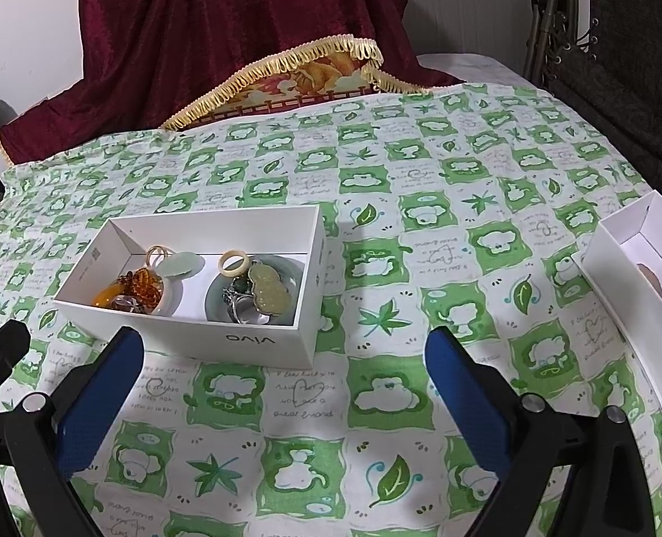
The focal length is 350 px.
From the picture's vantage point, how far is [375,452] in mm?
155

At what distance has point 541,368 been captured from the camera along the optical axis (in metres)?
0.167

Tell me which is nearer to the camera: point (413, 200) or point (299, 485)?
point (299, 485)

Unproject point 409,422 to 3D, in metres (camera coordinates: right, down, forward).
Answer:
(0.043, 0.080, 0.163)

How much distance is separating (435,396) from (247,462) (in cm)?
10.5

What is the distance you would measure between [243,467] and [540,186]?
31.9cm

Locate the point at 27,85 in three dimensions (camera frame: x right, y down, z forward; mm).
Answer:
(-850, -507, 578)

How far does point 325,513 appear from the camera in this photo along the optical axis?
13.6 centimetres

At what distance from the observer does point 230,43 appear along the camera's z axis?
372 millimetres

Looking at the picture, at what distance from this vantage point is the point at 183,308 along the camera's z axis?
0.764ft

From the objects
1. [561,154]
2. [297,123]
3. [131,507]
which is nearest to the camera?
[131,507]

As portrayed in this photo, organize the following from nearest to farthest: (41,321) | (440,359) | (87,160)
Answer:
(440,359)
(41,321)
(87,160)

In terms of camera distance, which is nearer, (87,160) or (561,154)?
(561,154)

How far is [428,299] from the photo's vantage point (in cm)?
21.2

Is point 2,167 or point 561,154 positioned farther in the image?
point 2,167

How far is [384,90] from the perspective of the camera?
17.32 inches

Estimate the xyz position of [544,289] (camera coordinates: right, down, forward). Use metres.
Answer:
(0.145, 0.018, 0.199)

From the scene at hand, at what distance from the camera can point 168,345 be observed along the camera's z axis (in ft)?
0.630

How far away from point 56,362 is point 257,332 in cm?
18.4

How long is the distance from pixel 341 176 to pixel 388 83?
23.1 cm

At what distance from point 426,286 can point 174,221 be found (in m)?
0.189

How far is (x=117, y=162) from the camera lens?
1.381 ft

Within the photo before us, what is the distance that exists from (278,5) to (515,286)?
408mm
